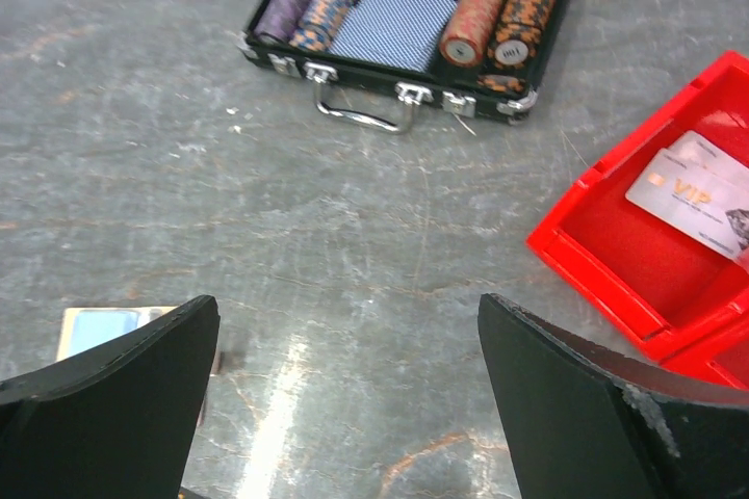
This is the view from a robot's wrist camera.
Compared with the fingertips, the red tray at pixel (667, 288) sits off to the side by 24cm right.
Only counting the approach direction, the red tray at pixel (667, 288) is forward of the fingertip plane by 11cm.
